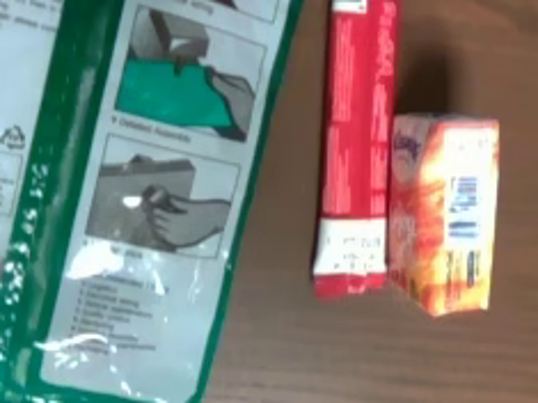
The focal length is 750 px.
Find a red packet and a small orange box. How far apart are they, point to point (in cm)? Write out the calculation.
Red packet: pixel (365, 95), depth ≈ 30.3 cm
Small orange box: pixel (445, 211), depth ≈ 27.9 cm
Offset across the image ≈ 5.7 cm
Depth offset = 30.3 − 27.9 = 2.4 cm
Total distance = √(offset across the image² + depth offset²) = √(5.7² + 2.4²) = 6.2 cm
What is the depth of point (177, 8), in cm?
26.9
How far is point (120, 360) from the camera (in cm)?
29.0
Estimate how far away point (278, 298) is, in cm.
32.0
